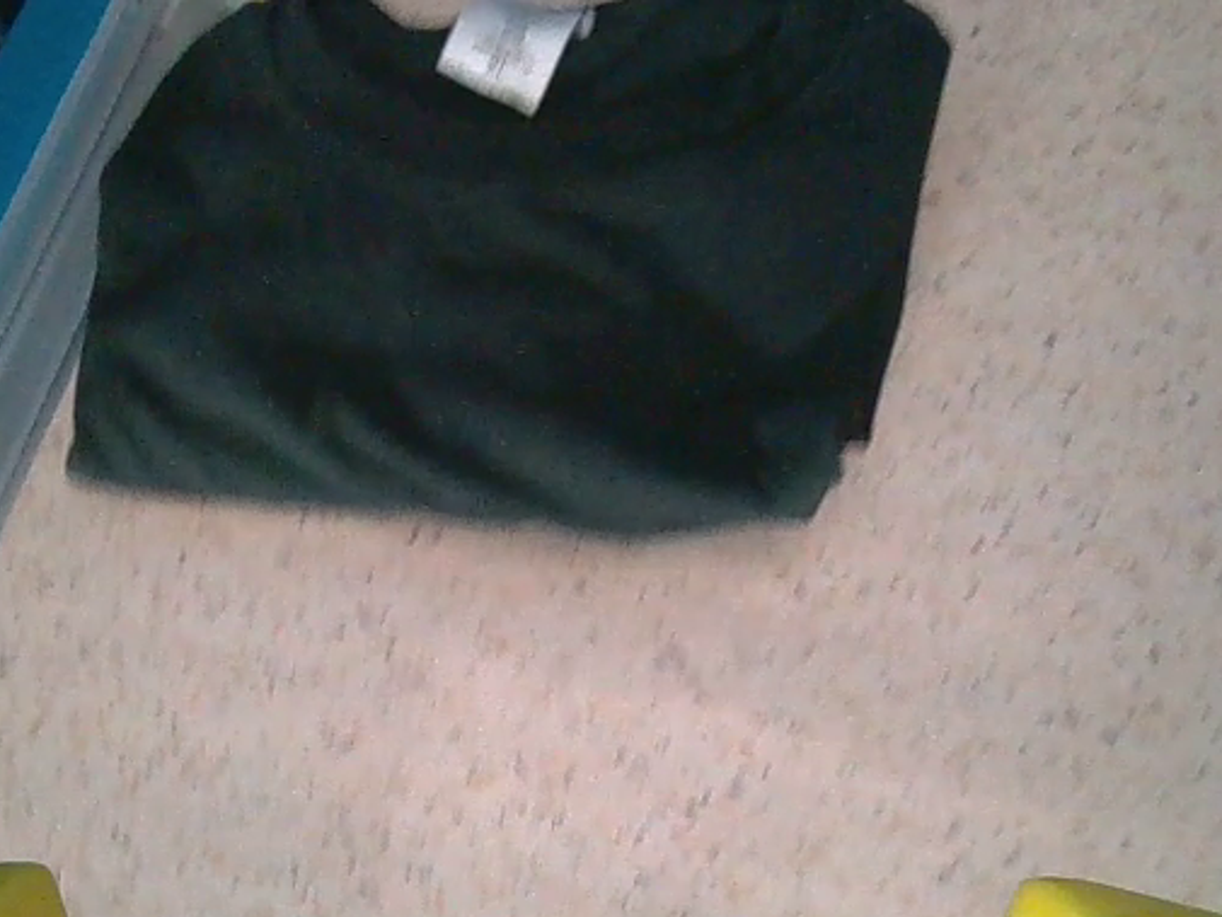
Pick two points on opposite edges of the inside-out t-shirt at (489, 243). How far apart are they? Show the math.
Actual size ≈ 24.4 cm
Endpoints: (100, 206), (907, 283)
Apparent size = √((907 − 100)² + (283 − 206)²) = 811 px
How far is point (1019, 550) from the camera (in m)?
0.254
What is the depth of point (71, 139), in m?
0.369
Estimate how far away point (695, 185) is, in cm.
25.5
